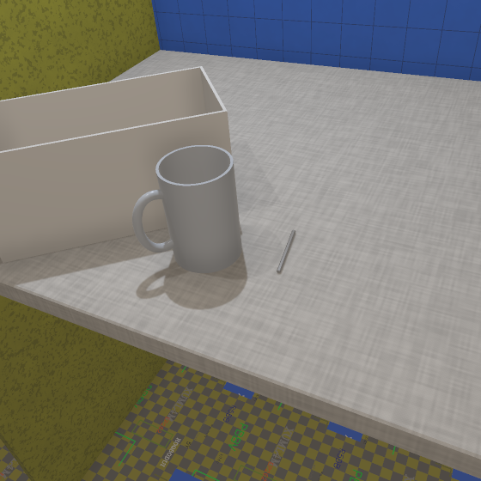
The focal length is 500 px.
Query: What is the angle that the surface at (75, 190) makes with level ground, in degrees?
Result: Approx. 90 deg
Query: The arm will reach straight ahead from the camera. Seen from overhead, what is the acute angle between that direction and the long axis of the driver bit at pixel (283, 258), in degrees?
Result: Approx. 22 deg
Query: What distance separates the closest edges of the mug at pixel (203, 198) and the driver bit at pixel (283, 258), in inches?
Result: Approx. 1.9 in
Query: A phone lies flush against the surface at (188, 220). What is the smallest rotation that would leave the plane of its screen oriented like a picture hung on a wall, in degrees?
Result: Approx. 0 deg
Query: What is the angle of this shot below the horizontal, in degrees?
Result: Approx. 39 deg
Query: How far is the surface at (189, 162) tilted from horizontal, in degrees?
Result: Approx. 90 deg
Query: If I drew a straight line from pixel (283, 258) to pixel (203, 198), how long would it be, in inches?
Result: Approx. 4.8 in
